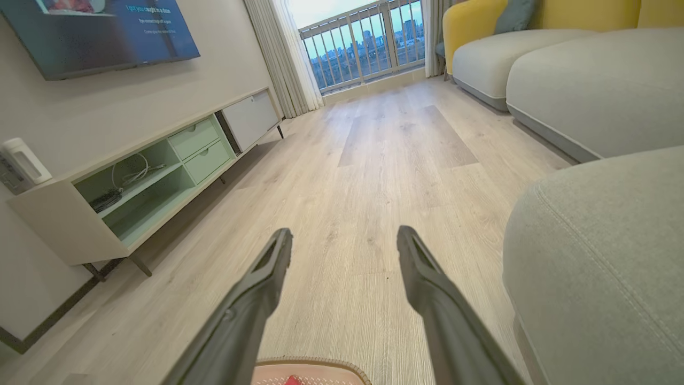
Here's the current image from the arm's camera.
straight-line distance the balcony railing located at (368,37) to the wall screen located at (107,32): 3.00 m
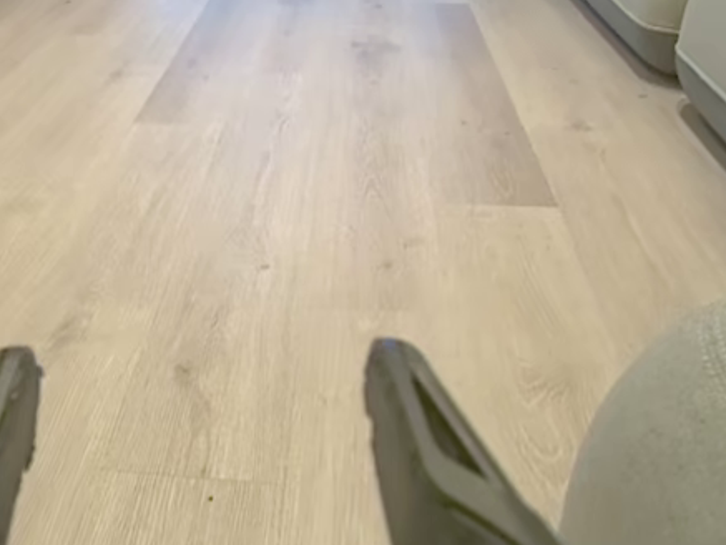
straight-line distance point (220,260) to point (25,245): 0.30 m
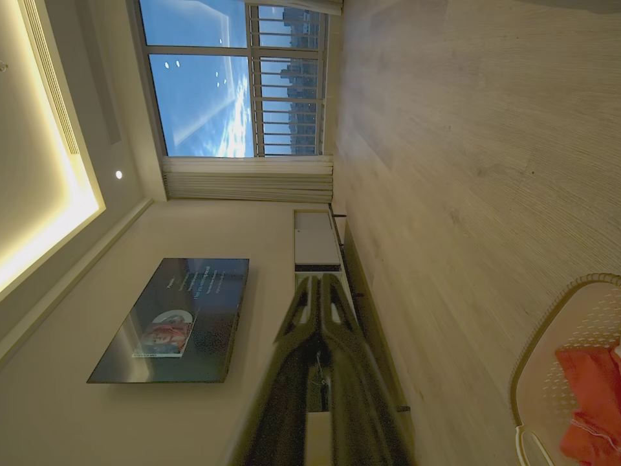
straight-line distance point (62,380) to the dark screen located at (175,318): 0.69 m
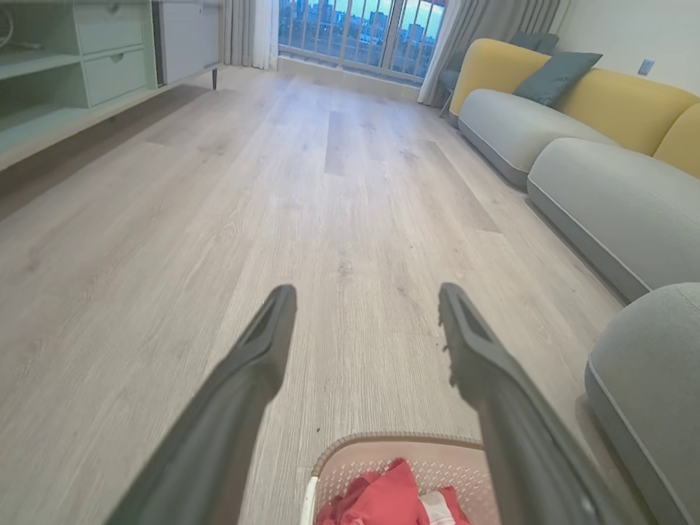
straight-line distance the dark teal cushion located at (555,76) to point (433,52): 1.47 m
